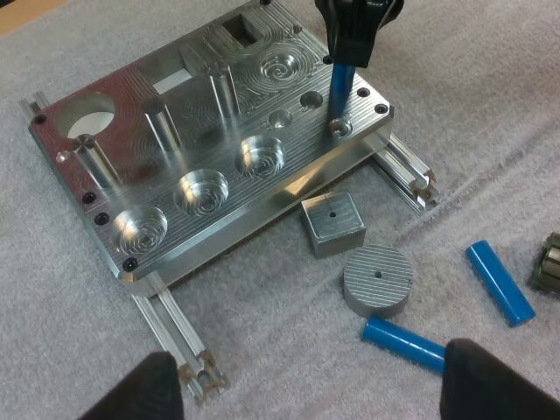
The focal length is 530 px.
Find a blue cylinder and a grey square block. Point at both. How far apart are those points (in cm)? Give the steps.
Blue cylinder: at (499, 282), depth: about 38.7 cm
Grey square block: at (333, 223), depth: about 40.3 cm
Gap across the image: about 12.5 cm
Depth gap = 40.3 - 38.7 = 1.6 cm
Distance = sqrt(gap across the image^2 + depth gap^2) = sqrt(12.5^2 + 1.6^2) = 12.6 cm
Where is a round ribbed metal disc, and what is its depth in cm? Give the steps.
Pixel: (378, 271)
Edge pixels: (378, 245), (378, 316)
Size in pixels = 316 - 245 = 71 px
Actual size: about 5.1 cm
Distance from the camera = focal length * actual size / size in pixels = 530 * 5.1 / 71 = 38.1 cm
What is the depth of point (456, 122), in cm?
47.9
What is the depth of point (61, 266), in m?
0.433
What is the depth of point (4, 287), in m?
0.428
